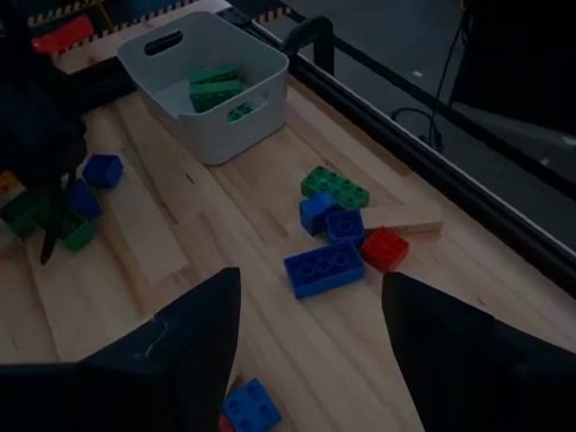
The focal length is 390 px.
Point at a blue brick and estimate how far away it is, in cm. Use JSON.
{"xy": [328, 268], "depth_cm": 33.7}
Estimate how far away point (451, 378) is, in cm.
7.3
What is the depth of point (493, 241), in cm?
36.4
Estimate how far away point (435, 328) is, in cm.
7.8
